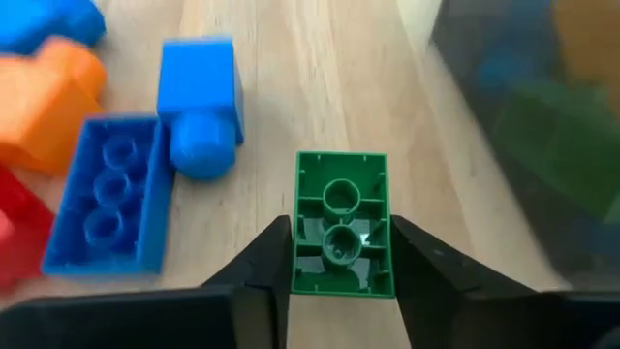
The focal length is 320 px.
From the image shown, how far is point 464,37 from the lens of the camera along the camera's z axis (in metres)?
0.163

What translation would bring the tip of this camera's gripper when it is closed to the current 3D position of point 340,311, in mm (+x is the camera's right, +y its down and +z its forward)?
(1, 35, 13)

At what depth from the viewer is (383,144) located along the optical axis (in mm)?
159

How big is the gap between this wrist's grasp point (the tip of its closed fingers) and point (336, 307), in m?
0.036

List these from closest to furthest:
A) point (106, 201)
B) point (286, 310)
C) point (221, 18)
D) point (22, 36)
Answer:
point (286, 310) → point (106, 201) → point (22, 36) → point (221, 18)

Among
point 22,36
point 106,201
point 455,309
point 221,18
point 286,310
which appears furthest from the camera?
point 221,18

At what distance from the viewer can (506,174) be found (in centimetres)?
15.2

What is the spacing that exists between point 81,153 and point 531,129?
7.20 inches

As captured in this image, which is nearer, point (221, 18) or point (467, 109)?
point (467, 109)

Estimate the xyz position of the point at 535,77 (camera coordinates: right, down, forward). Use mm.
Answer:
(88, -39, 123)

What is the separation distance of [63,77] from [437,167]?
172mm

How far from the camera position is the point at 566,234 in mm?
124

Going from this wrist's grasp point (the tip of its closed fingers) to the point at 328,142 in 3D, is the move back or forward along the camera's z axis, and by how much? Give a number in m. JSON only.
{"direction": "forward", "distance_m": 0.049}

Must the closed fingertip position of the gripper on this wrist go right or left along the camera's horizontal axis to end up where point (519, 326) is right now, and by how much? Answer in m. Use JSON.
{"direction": "right", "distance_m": 0.020}

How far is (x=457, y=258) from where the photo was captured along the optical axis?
74 mm

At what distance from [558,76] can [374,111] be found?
79 mm

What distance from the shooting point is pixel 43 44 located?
14.6 centimetres

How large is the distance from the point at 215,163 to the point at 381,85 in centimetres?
10.3

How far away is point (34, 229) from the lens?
0.117m

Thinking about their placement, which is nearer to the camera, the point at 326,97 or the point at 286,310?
the point at 286,310

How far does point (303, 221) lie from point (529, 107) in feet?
0.344

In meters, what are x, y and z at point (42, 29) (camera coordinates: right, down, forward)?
(-0.126, -0.068, 0.145)

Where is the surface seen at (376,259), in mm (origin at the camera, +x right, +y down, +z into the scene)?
(21, 27, 103)

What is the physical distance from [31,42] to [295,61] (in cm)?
12.6

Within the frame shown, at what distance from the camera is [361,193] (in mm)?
113

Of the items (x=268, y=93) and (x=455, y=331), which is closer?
(x=455, y=331)

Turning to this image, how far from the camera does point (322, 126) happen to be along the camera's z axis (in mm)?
162
